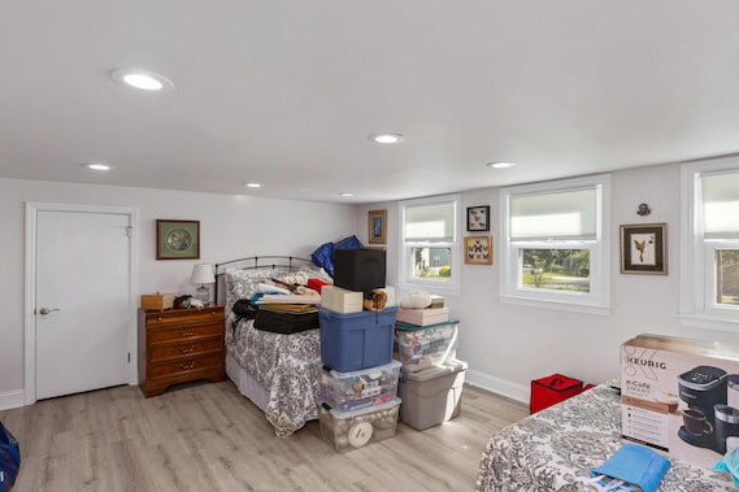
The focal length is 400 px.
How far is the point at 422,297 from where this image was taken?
354 cm

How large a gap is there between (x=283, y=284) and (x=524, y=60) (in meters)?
3.40

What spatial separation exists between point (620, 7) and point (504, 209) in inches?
122

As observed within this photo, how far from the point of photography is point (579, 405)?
159 centimetres

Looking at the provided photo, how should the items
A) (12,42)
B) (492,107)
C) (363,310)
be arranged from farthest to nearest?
(363,310)
(492,107)
(12,42)

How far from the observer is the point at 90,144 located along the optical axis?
2.41m

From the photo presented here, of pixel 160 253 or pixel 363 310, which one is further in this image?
pixel 160 253

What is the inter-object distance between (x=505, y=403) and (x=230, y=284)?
10.3 feet

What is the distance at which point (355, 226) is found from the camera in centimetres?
587

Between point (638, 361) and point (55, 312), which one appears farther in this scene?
point (55, 312)

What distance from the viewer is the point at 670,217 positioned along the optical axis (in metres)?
2.89

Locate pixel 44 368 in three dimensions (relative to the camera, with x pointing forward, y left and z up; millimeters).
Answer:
(3820, 3134, -1178)

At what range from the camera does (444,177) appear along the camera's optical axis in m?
3.42

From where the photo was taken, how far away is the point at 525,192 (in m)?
3.81

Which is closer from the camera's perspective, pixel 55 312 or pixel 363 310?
pixel 363 310

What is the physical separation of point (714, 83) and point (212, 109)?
6.56 ft

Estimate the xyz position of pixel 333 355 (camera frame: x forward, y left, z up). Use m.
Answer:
(3.04, 0.28, -0.84)

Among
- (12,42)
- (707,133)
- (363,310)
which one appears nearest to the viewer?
(12,42)

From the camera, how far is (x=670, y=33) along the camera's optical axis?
1.11 m

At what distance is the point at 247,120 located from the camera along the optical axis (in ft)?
6.36

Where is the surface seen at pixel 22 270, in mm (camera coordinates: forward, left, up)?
(3694, 3233, -230)

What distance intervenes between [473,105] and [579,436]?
1329 millimetres

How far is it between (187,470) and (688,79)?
3.40 meters
